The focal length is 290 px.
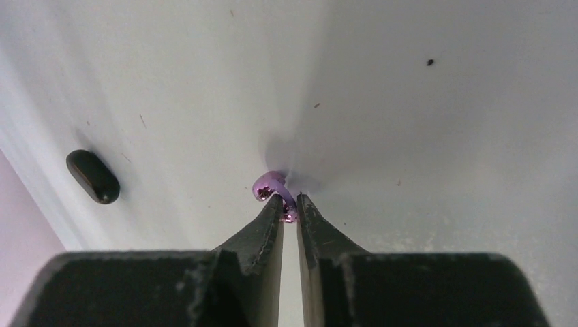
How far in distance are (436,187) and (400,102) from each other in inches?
1.42

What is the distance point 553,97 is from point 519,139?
0.014 metres

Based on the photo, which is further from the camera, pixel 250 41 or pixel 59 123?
pixel 59 123

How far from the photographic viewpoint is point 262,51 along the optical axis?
0.129m

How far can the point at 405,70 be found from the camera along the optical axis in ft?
0.325

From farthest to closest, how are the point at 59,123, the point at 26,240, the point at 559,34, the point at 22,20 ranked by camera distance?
1. the point at 26,240
2. the point at 59,123
3. the point at 22,20
4. the point at 559,34

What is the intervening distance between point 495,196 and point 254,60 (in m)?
0.110

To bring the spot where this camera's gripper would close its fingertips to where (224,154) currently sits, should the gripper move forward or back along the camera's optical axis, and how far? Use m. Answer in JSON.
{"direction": "forward", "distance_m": 0.029}

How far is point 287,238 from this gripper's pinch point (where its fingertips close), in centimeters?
4.2

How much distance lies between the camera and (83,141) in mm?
309

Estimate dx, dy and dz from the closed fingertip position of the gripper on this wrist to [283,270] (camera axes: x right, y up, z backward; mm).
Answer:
(-5, -56, -52)

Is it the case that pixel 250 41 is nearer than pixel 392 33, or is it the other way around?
pixel 392 33

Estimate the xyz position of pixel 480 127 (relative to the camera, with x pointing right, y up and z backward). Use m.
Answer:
(0.061, 0.012, -0.094)

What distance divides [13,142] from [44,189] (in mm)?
96

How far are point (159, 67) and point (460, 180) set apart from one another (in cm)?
17.0

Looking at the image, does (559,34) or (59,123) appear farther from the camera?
(59,123)

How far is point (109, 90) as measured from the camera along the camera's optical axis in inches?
8.88

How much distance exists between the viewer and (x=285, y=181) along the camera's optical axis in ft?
0.520

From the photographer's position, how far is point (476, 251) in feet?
0.376

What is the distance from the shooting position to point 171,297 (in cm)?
3.1

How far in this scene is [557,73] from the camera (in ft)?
0.256

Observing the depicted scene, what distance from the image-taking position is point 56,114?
31.8 centimetres

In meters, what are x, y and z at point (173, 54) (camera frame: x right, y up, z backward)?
(-0.066, 0.062, -0.164)

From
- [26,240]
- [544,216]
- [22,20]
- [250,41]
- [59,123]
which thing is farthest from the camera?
[26,240]

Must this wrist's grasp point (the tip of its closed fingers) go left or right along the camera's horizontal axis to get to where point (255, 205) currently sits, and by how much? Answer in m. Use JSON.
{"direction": "left", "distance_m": 0.022}

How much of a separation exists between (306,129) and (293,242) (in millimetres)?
79

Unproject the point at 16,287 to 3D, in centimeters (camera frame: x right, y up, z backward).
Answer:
(-69.5, -31.1, -73.7)
